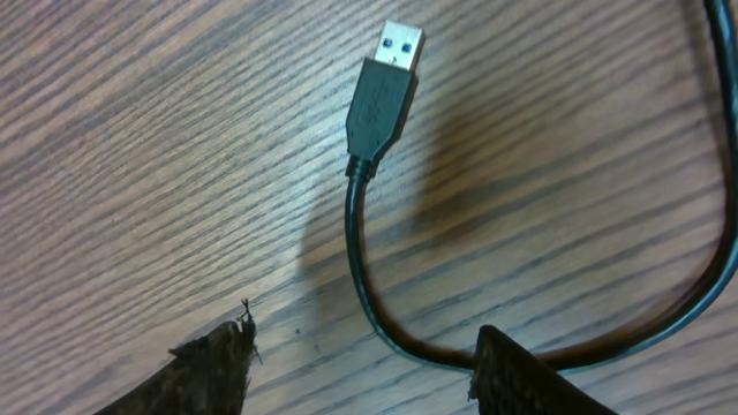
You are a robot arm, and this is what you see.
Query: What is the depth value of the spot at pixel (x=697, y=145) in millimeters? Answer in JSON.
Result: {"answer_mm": 107}
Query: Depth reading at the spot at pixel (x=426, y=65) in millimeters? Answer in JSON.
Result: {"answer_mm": 113}
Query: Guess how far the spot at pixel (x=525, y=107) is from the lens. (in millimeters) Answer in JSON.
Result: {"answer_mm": 112}
